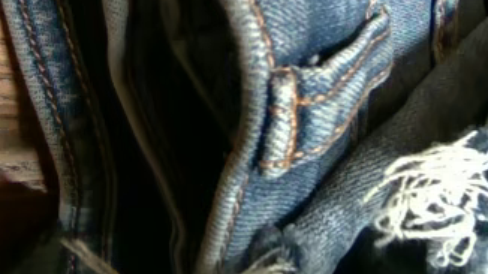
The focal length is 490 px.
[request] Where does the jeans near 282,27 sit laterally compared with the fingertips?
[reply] Measured sideways from the fingers, the position of the jeans near 282,27 is 1.2 cm to the right.
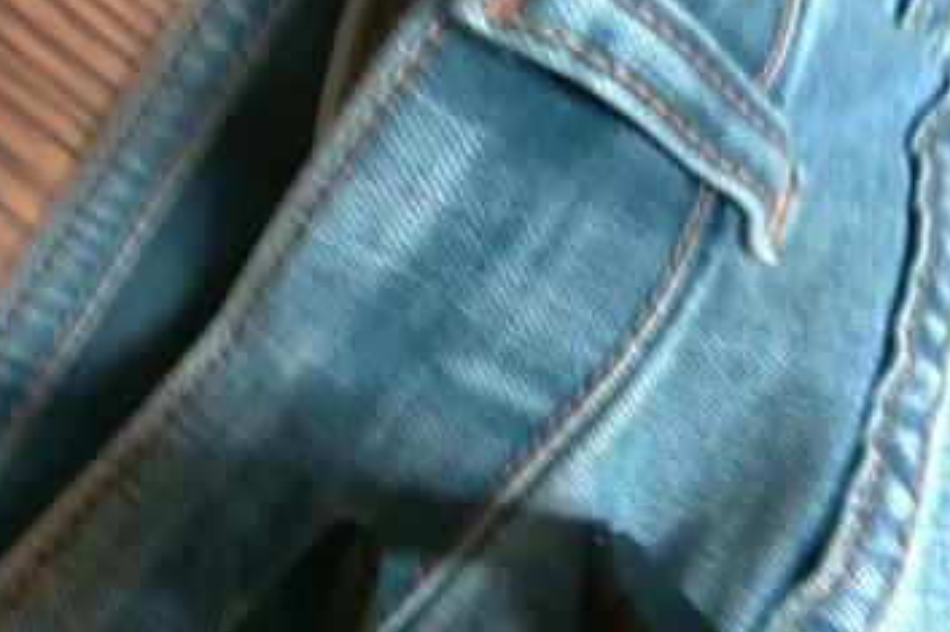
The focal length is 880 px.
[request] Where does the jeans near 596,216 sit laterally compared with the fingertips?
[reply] Measured sideways from the fingers, the position of the jeans near 596,216 is 1.3 cm to the right.
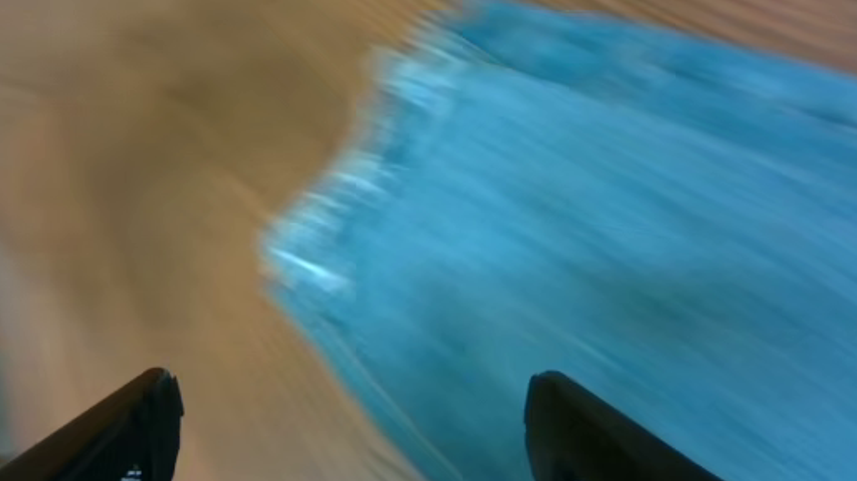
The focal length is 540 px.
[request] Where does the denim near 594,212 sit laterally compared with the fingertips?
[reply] Measured sideways from the fingers, the position of the denim near 594,212 is 10.6 cm to the right.
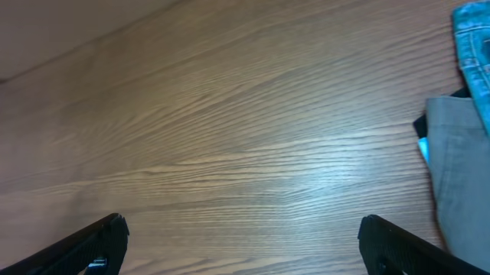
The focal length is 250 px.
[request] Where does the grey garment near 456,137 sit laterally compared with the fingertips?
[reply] Measured sideways from the fingers, the position of the grey garment near 456,137 is 23.6 cm to the right.
